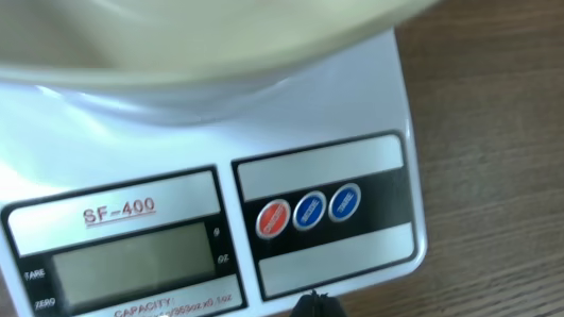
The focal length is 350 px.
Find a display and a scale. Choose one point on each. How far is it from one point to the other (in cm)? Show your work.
Display: at (121, 267), depth ≈ 11.8 cm
Scale: at (168, 229), depth ≈ 12.0 cm
Gap in the image plane ≈ 2.0 cm
Depth gap = 12.0 − 11.8 = 0.2 cm
Straight-line distance = √(gap in the image plane² + depth gap²) = √(2.0² + 0.2²) = 2.0 cm
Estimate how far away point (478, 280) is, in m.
0.171
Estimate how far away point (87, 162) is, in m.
0.112
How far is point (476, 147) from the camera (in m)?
0.171
